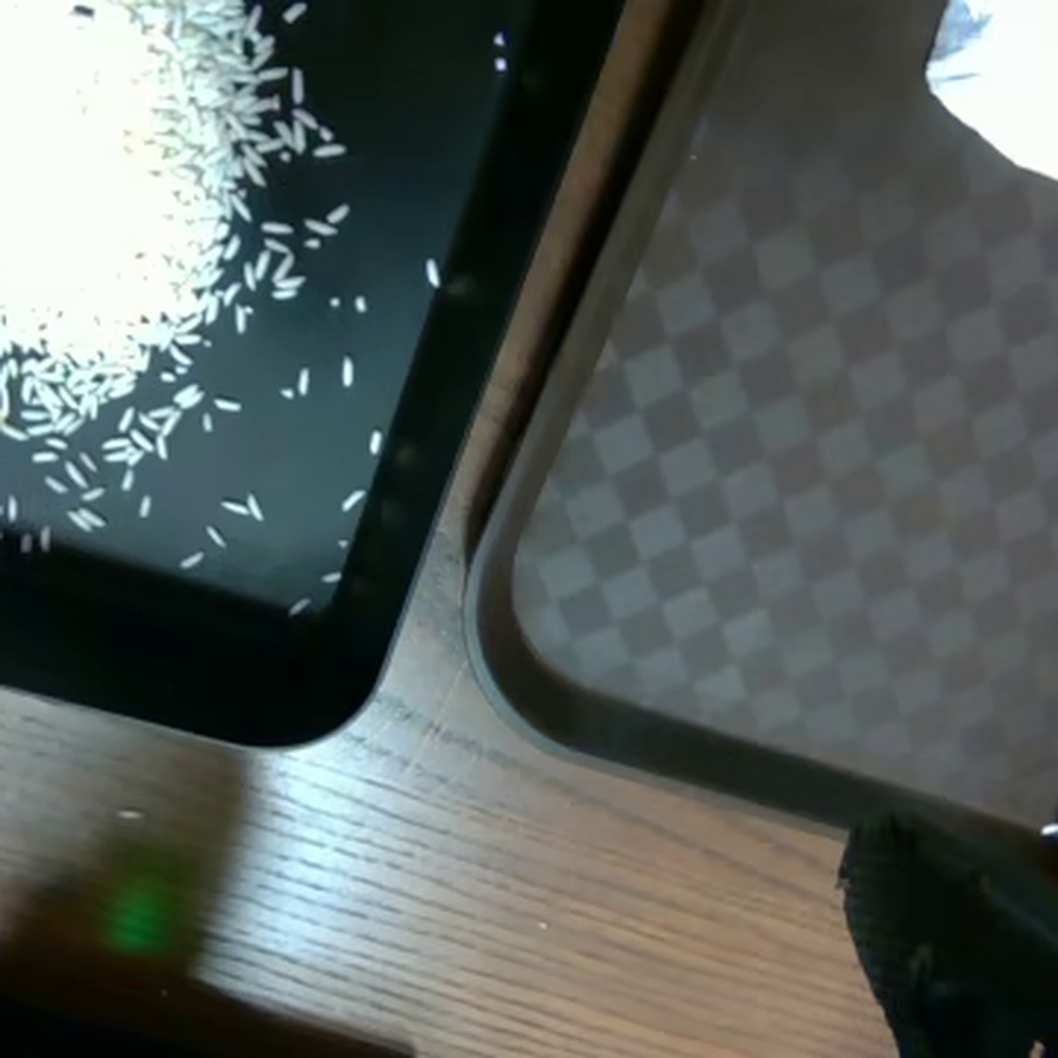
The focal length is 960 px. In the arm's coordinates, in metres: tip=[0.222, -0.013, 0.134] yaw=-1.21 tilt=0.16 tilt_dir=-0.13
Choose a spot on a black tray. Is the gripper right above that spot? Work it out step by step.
Black tray: pixel (110, 630)
Where the gripper would land: (342, 485)
Gap right in the image ≈ -0.057 m
Gap up in the image ≈ -0.035 m
Image right, in the arm's axes = (cos(yaw), sin(yaw)) = (cos(-1.21), sin(-1.21)) = (0.353, -0.936)
Image up, in the arm's axes = (-sin(yaw), cos(yaw)) = (0.936, 0.353)
Move = gap right · image right + gap up · image up = -0.057 · (0.353, -0.936) + (-0.035) · (0.936, 0.353) = (-0.053, 0.041) m
Goal = tip + move = (0.222, -0.013) + (-0.053, 0.041) = (0.169, 0.028) m
Distance to move = √((-0.053)² + 0.041²) = 0.067 m
Lined up (within 0.02 m)? 0.067 ≥ 0.02, so no
